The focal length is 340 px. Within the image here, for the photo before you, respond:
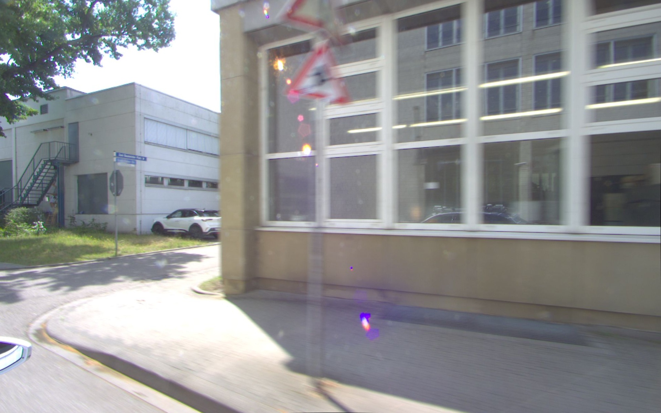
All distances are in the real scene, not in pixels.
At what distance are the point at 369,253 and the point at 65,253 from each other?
446 inches

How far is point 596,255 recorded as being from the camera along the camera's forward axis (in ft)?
13.0

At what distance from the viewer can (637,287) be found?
12.4 feet

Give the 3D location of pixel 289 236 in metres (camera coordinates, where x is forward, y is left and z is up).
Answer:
(5.69, 0.70, -0.38)

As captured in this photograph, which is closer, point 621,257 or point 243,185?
point 621,257

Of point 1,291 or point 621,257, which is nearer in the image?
point 621,257

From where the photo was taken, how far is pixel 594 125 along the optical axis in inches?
162

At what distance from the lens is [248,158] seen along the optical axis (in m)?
5.69

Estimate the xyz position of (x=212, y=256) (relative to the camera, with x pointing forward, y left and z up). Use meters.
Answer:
(10.94, 3.83, -1.37)

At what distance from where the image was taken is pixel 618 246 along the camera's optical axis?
152 inches

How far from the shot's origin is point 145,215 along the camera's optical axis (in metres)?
18.5

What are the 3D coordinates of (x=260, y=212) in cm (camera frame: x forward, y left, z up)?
(599, 126, 1)

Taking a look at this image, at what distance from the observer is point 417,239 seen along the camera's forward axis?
189 inches

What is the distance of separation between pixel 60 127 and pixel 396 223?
81.3 ft

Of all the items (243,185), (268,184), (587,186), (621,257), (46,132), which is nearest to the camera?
(621,257)

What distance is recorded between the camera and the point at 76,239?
13946mm

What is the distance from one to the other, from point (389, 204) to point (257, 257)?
8.13 ft

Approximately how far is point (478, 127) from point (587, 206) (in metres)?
1.61

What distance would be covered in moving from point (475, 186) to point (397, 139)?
1312mm

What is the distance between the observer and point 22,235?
14.3 meters

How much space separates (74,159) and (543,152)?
23.4 metres

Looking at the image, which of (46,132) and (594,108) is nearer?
(594,108)

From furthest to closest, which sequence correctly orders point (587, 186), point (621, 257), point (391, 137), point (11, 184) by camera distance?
point (11, 184)
point (391, 137)
point (587, 186)
point (621, 257)
